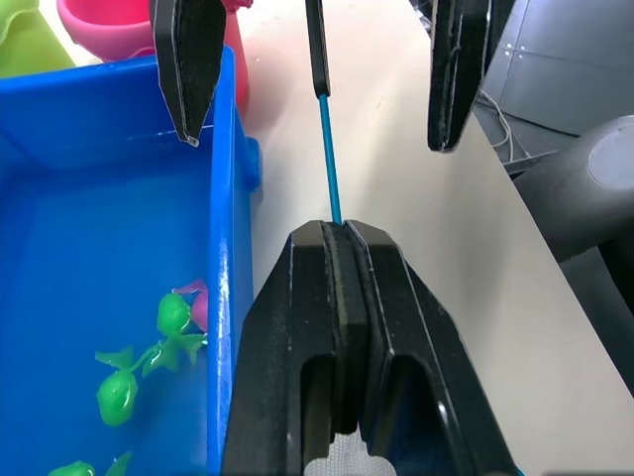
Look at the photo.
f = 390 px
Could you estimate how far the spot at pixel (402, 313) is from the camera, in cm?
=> approx. 6.1cm
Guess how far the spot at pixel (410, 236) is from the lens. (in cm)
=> approx. 25.9cm
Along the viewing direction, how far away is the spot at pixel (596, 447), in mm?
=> approx. 193mm
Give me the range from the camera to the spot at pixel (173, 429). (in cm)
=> approx. 18.6cm
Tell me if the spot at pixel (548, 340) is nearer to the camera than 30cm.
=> yes
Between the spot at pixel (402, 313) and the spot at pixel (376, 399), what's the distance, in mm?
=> approx. 14mm
